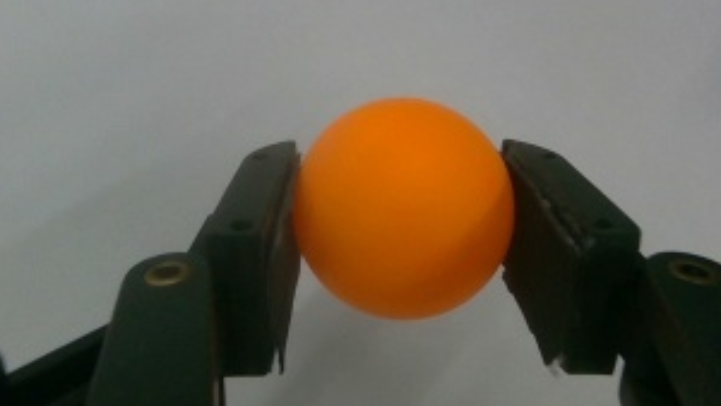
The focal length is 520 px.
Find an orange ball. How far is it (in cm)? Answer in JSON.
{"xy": [402, 210], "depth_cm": 7.6}
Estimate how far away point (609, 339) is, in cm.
7.2
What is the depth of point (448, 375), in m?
0.147
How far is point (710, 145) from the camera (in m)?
0.214
